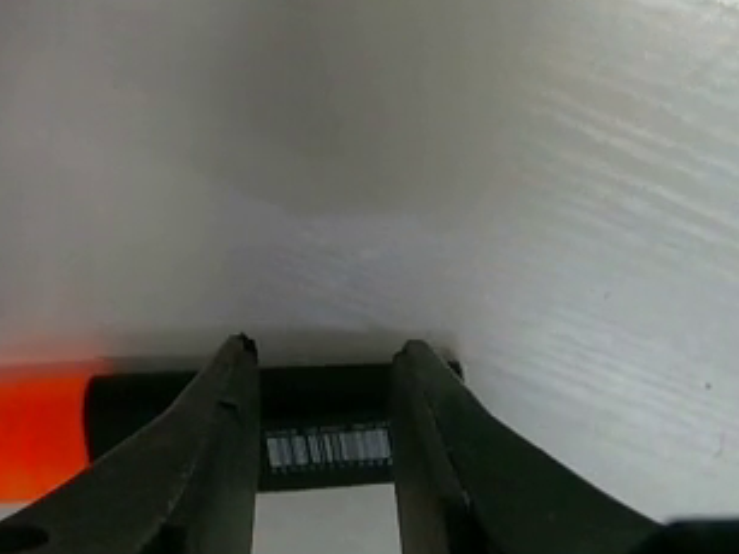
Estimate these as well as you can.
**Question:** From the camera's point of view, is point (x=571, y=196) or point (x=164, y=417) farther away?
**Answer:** I think point (x=571, y=196).

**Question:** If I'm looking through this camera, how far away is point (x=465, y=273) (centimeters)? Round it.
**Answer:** It's about 18 cm away.

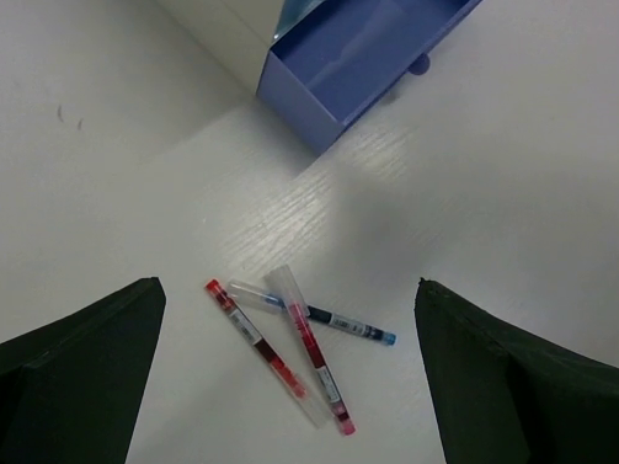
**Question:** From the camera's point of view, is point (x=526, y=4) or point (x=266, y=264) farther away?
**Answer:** I think point (x=526, y=4).

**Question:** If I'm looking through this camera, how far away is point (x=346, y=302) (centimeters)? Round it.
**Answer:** It's about 39 cm away.

